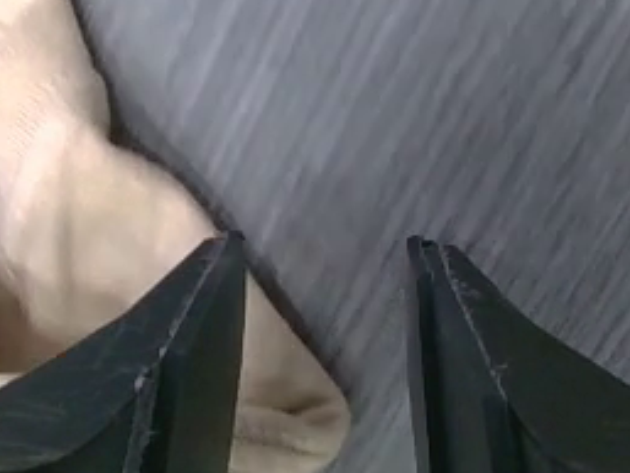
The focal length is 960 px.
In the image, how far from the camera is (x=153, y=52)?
0.595ft

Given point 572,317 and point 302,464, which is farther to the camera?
point 302,464

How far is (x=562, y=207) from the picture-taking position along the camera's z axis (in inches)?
5.91

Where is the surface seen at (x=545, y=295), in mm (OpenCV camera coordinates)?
(37, 9, 154)

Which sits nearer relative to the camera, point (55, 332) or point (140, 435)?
point (140, 435)

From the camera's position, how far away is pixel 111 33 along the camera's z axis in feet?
0.607

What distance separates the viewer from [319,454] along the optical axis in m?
0.176

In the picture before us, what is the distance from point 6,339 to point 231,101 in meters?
0.075

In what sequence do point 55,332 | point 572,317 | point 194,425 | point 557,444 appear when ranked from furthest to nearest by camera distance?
point 55,332
point 572,317
point 194,425
point 557,444

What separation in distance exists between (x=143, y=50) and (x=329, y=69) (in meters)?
0.040

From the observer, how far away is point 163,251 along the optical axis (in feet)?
0.588

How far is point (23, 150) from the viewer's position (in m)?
0.182

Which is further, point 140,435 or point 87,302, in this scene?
point 87,302

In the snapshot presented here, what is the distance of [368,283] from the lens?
16.9 cm

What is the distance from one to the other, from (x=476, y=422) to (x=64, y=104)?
115 mm

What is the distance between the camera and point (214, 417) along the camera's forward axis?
12.1 centimetres

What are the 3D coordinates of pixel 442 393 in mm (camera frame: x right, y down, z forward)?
(16, 19, 120)

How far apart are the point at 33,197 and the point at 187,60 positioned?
39 mm

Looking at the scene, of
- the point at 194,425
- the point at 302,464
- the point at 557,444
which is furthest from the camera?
the point at 302,464

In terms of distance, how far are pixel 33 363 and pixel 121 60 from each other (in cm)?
6.6

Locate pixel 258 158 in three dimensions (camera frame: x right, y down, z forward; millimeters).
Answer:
(-10, -14, 175)

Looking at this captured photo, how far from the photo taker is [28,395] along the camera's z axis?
88 millimetres

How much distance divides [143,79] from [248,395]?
63 mm
